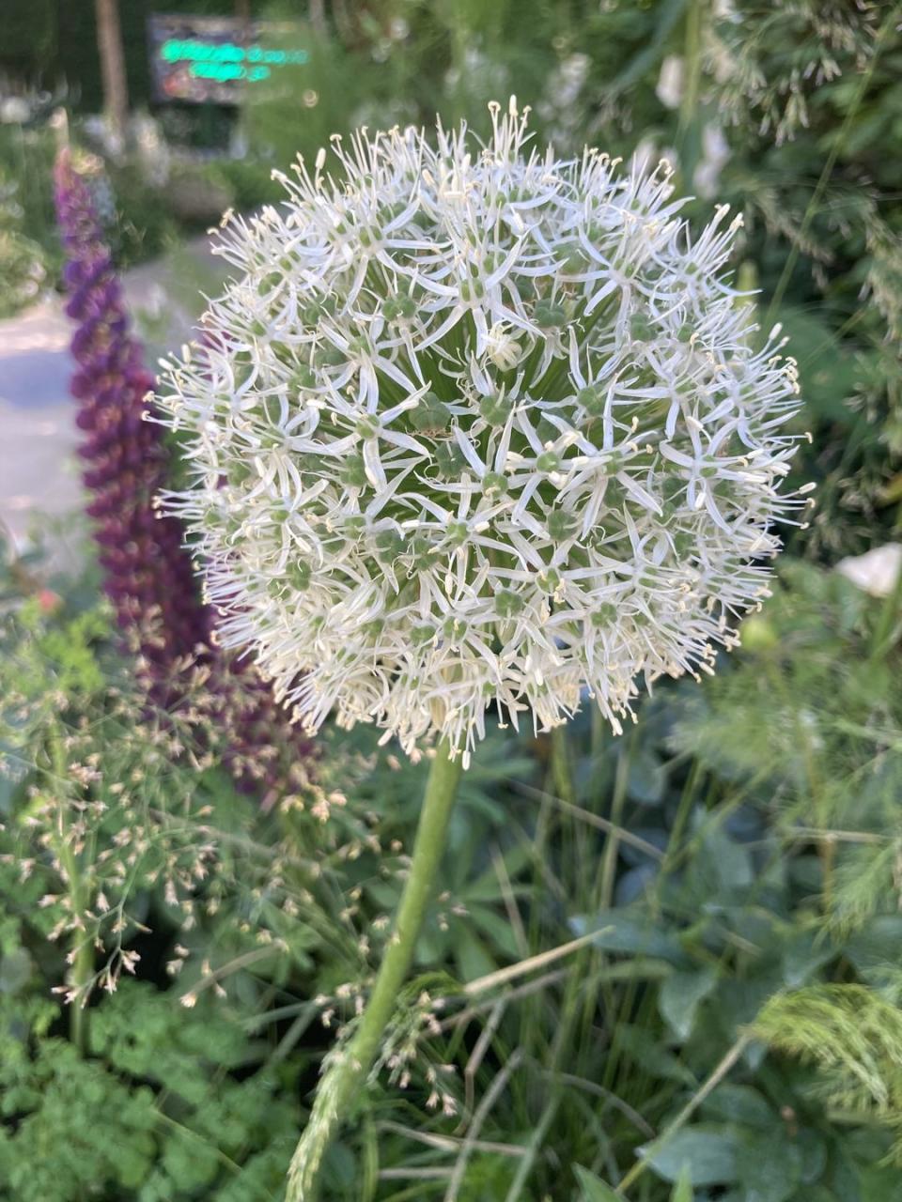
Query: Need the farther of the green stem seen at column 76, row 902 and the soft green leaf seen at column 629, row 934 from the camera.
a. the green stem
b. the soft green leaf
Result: b
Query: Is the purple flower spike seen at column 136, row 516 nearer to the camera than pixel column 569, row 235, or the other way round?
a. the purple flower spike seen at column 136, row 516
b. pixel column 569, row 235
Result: b
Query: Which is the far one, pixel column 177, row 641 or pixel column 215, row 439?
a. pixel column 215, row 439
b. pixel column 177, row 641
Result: b
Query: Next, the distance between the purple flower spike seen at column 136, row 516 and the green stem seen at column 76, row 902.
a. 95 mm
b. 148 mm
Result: b
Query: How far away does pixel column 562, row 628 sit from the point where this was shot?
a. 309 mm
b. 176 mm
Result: a
